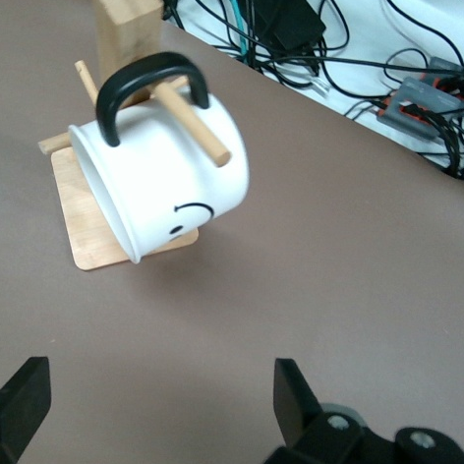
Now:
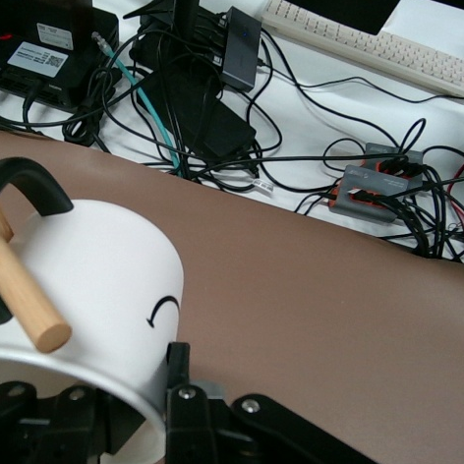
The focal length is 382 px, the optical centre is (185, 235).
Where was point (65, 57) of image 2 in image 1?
out of view
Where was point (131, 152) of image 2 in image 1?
[201, 32]
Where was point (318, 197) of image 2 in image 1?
[369, 104]
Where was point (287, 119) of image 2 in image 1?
[358, 19]
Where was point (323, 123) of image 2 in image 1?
[394, 28]
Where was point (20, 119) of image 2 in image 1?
out of view
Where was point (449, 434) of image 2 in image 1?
[424, 316]
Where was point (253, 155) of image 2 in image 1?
[317, 53]
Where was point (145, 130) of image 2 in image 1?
[218, 9]
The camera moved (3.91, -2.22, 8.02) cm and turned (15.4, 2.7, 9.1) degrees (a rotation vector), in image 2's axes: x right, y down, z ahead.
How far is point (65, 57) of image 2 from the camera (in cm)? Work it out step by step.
Match in image 1: out of view, so can't triangulate
Depth ≈ 54.8 cm
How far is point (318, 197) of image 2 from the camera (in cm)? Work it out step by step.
Match in image 1: (369, 104)
Lens distortion: small
Corrected for the turn = (369, 104) rotated by (-15.4, -2.7, -9.1) degrees = (324, 189)
Shift in y = 189 − 197 = -8 px, too small to triangulate
Depth ≈ 56.3 cm
